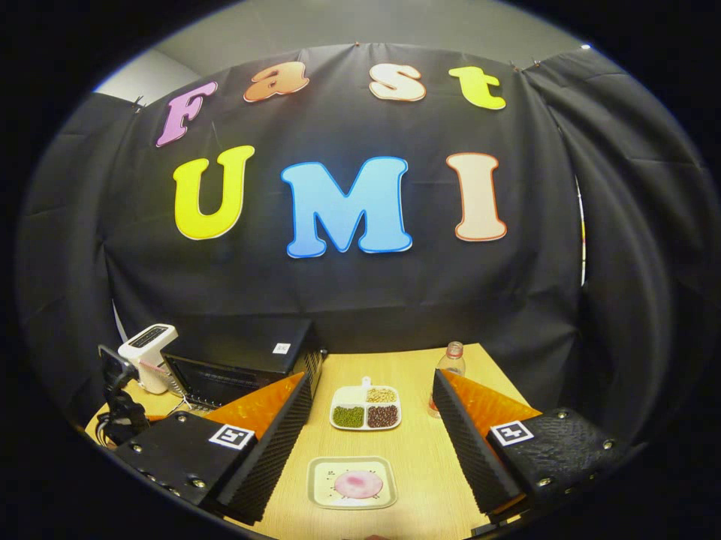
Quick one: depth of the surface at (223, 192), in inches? Somewhere near 22.9 in.
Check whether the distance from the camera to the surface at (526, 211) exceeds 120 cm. No
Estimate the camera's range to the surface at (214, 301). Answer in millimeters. 645 mm or so.
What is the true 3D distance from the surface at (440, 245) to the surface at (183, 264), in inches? roughly 30.7 in
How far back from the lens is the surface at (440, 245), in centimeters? Maybe 61.5 cm.
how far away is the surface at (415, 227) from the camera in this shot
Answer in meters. 0.608 m, roughly.
